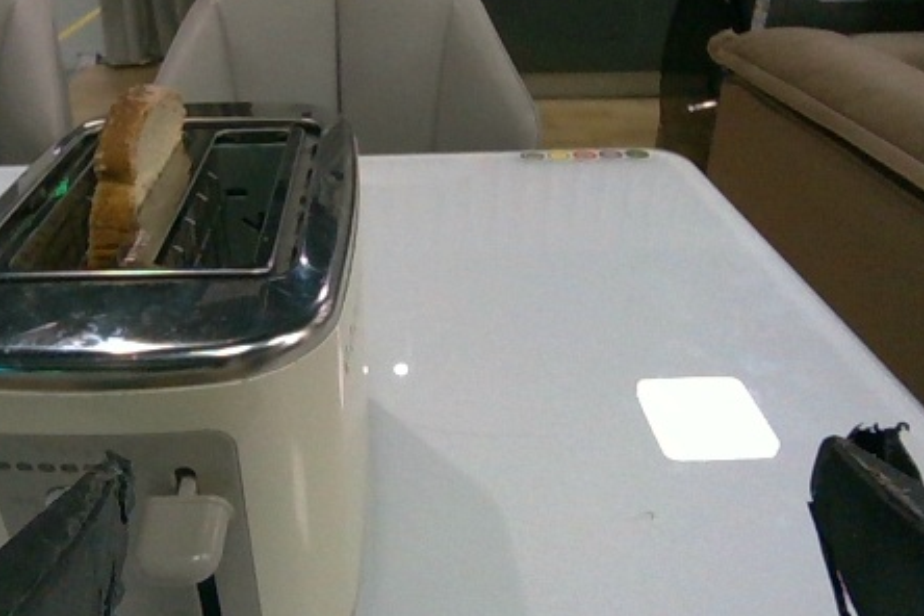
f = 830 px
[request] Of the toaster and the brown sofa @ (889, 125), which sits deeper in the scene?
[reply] the brown sofa
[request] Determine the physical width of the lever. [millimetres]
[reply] 27 millimeters
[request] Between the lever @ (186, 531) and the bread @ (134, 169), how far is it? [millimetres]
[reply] 147 millimeters
